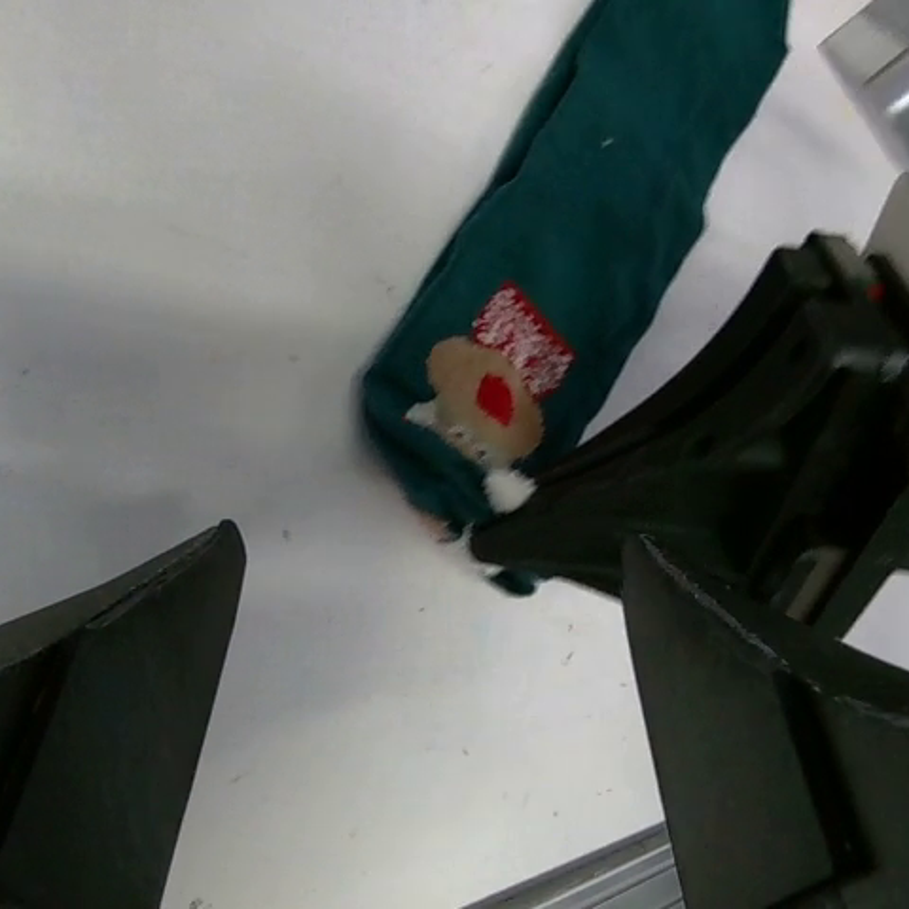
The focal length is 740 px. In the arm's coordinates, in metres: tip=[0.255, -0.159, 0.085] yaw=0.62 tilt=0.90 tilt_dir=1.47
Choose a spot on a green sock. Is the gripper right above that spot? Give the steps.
Green sock: pixel (595, 209)
Going straight down, the gripper lands at: (266, 469)
Offset right in the picture ≈ 0.116 m
Offset up in the picture ≈ 0.075 m
Picture right, in the arm's axes = (cos(yaw), sin(yaw)) = (cos(0.62), sin(0.62)) = (0.814, 0.581)
Picture up, in the arm's axes = (-sin(yaw), cos(yaw)) = (-0.581, 0.814)
Move = offset right × picture right + offset up × picture up = 0.116 × (0.814, 0.581) + 0.075 × (-0.581, 0.814) = (0.051, 0.128) m
Target = tip + move = (0.255, -0.159) + (0.051, 0.128) = (0.306, -0.031) m
Distance to move = √(0.051² + 0.128²) = 0.138 m
Lined up (within 0.02 m)? 0.138 ≥ 0.02, so no
